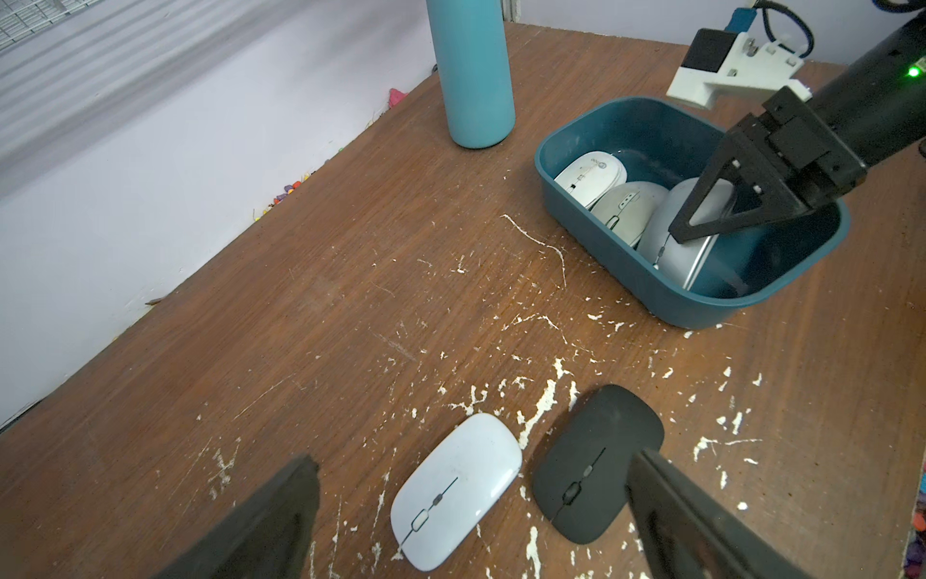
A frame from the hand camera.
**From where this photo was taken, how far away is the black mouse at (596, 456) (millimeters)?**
The black mouse at (596, 456) sits about 235 millimeters away.

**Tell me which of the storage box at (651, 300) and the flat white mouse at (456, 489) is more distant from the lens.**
Looks like the storage box.

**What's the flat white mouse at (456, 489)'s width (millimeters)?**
It's about 57 millimeters across.

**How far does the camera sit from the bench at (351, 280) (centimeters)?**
Roughly 39.4 centimeters.

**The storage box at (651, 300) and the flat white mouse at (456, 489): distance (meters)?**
roughly 0.215 meters

